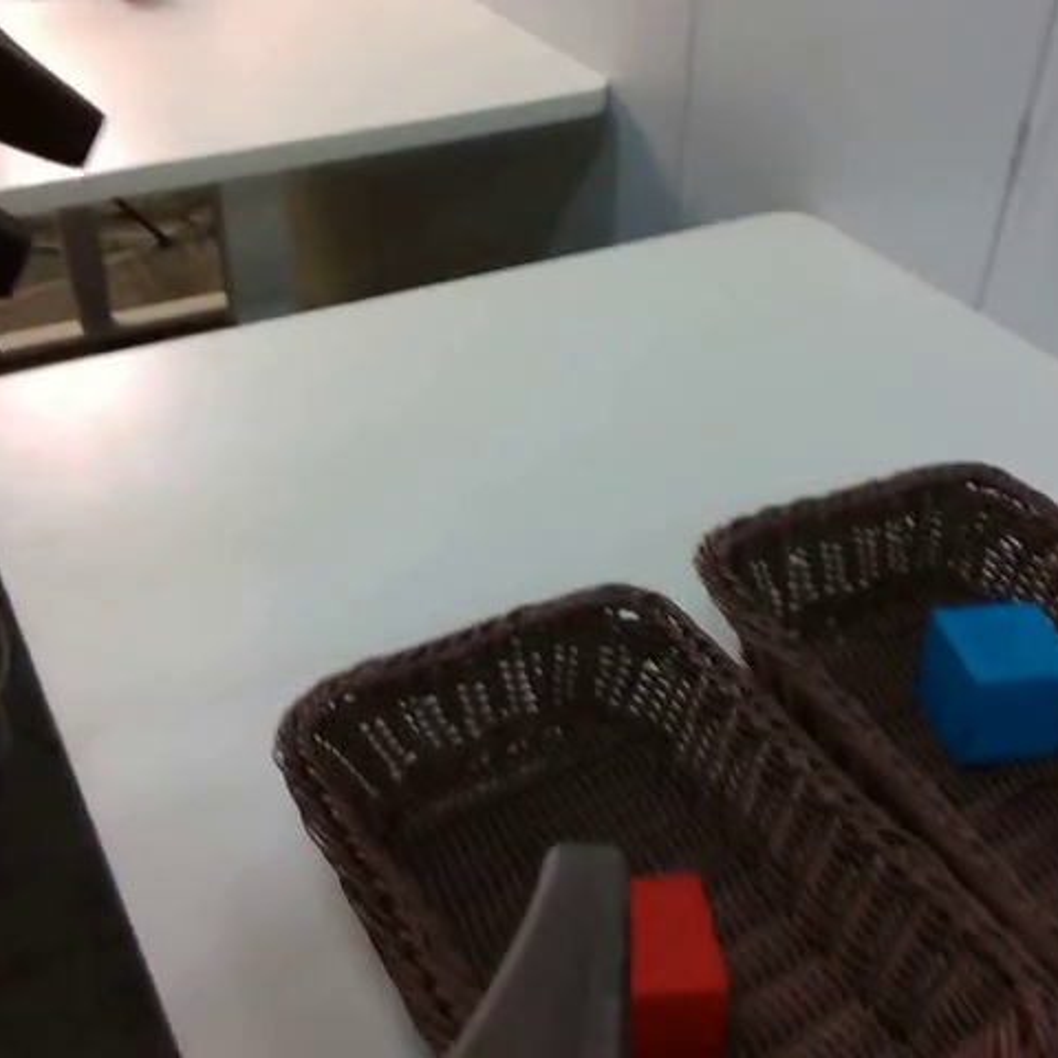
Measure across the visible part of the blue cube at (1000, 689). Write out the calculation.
Actual size ~ 7.0 cm
Opposite edges: (993, 604), (1006, 762)
Apparent size = sqrt((1006 - 993)**2 + (762 - 604)**2) = 159 px
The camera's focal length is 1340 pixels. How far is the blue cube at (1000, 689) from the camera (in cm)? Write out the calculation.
Distance from the camera = focal length * actual size / apparent size = 1340 * 7.0 / 159 = 59.0 cm
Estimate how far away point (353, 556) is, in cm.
73.4
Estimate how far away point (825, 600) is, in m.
0.682
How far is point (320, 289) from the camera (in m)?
1.893
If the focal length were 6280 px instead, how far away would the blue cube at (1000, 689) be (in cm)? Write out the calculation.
Distance from the camera = focal length * actual size / apparent size = 6280 * 7.0 / 159 = 276.5 cm
